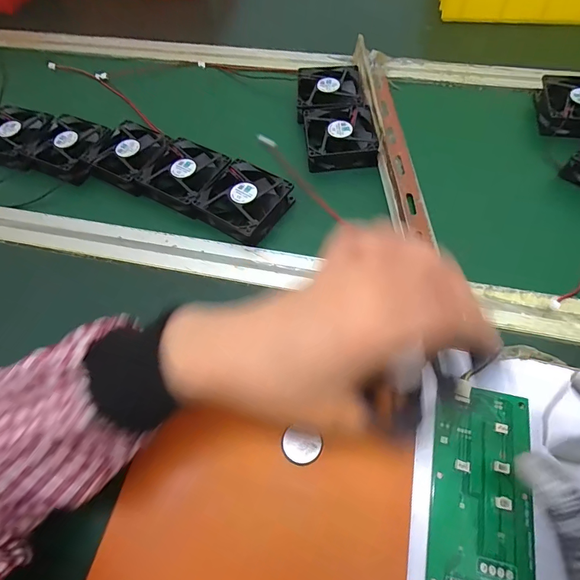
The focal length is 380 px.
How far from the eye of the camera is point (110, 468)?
22.8 centimetres

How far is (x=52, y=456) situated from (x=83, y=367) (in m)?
0.050

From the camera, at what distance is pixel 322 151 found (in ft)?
1.394

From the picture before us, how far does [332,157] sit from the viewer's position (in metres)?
0.431

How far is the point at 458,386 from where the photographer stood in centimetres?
29.2

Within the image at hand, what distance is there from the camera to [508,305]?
1.128 feet

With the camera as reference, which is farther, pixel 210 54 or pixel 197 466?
pixel 210 54

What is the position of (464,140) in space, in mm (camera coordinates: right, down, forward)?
(237, -203, 519)

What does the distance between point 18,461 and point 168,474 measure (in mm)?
106

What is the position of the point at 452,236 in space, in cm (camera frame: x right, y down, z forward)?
(23.3, -7.7, 54.7)

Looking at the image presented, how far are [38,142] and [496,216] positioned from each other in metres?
0.606

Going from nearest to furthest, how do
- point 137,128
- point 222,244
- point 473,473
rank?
1. point 473,473
2. point 222,244
3. point 137,128

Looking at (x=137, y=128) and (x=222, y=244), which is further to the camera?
(x=137, y=128)

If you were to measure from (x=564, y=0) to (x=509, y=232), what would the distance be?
0.328 metres

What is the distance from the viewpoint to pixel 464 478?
26.6 cm

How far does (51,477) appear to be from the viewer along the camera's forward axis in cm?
21.2

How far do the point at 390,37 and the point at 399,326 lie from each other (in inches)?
25.00

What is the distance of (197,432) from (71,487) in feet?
0.308

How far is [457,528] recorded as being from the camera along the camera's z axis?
0.253 metres

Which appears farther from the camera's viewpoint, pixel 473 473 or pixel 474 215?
pixel 474 215

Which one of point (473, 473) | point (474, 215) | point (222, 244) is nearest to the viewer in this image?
point (473, 473)

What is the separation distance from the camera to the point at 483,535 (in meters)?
0.250

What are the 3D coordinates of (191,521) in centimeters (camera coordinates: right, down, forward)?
(-7.1, 16.7, 27.5)
